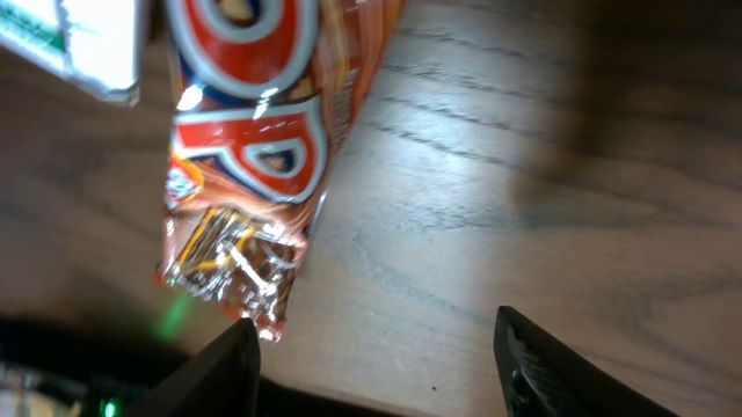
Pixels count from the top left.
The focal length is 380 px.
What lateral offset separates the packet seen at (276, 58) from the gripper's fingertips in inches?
0.6 inches left
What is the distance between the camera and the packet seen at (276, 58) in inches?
2.5 inches
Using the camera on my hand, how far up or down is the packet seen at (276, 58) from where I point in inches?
2.7 inches up
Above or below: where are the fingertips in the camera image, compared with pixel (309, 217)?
below
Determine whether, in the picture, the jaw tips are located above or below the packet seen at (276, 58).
below
